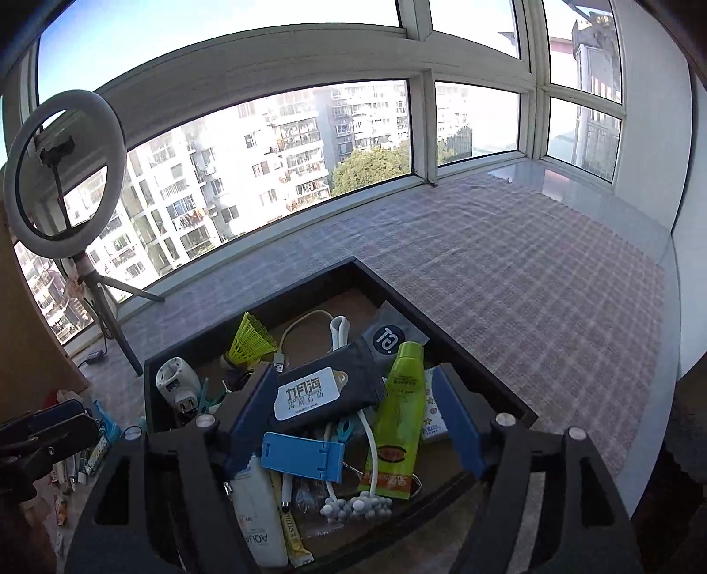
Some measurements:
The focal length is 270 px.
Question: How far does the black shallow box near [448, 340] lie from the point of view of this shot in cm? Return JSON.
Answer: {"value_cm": 27.3}

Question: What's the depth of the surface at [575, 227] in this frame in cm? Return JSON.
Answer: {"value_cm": 49.9}

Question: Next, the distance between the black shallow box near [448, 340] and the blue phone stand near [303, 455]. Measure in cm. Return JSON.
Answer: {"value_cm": 18.4}

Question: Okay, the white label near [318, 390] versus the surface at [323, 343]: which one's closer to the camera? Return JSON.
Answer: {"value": "white label near [318, 390]"}

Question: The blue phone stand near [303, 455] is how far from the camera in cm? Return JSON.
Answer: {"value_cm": 21.0}

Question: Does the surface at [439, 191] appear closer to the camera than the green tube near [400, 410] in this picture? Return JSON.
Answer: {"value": false}

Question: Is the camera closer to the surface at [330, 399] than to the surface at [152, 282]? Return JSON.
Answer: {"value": true}

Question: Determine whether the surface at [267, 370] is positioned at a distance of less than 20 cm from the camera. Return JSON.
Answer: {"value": true}

